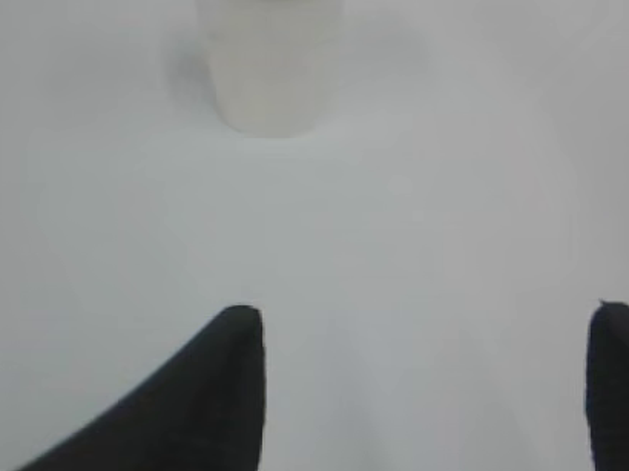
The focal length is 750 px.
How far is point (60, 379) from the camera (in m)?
0.239
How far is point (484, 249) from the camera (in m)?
0.292
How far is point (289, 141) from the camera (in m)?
0.336
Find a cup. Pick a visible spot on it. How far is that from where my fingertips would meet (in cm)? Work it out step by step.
Where the fingertips would meet: at (427, 360), depth ≈ 12.0 cm
Cup: at (264, 17), depth ≈ 29.2 cm
Forward = object depth - fingertip depth = 29.2 - 12.0 = 17.2 cm
Right of the fingertips ≈ -5.9 cm
Down from the fingertips ≈ -8.8 cm
Straight-line distance = √(forward² + right² + down²) = √(17.2² + (-5.9)² + (-8.8)²) = 20.2 cm
